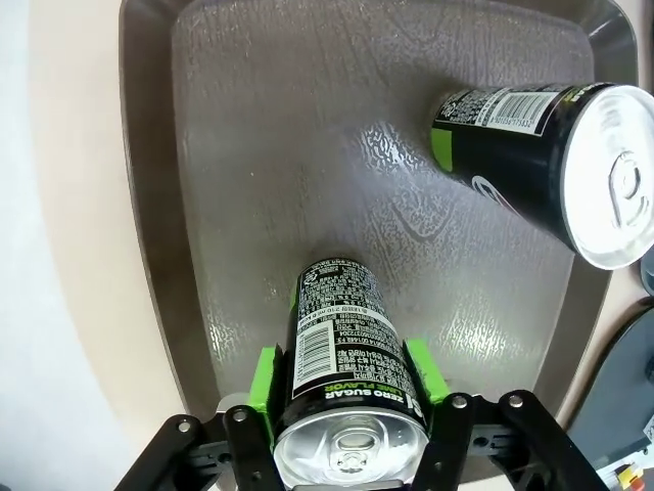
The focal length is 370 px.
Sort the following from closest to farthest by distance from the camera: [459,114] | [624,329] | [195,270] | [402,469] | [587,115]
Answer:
[587,115] < [402,469] < [459,114] < [195,270] < [624,329]

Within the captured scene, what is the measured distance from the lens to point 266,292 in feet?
0.70

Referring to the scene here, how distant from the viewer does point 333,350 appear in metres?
0.12

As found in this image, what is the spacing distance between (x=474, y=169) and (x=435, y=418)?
92 mm

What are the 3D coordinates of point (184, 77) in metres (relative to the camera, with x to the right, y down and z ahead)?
(-0.076, -0.095, 0.160)

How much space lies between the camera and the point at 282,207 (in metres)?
0.19

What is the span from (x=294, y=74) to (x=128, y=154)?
3.54 inches

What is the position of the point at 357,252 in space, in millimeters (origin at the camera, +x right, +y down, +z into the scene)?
(13, -7, 207)

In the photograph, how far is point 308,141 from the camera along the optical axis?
17.9cm

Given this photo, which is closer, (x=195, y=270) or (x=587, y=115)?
(x=587, y=115)

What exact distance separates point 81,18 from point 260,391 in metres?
0.21

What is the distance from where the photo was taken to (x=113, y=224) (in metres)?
0.19

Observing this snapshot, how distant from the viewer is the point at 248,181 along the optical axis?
186 millimetres

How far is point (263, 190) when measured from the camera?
18.8 centimetres

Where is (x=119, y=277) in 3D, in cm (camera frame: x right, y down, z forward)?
(-13.6, 0.8, 20.6)

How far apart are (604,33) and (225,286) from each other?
28.2 centimetres

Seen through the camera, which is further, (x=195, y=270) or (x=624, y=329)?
(x=624, y=329)

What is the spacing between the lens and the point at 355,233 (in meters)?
0.20

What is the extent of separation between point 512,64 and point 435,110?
2.12 inches

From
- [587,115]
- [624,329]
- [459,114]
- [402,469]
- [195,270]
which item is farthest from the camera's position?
[624,329]

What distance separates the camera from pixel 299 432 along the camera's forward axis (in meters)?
0.10

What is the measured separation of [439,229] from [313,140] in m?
0.09
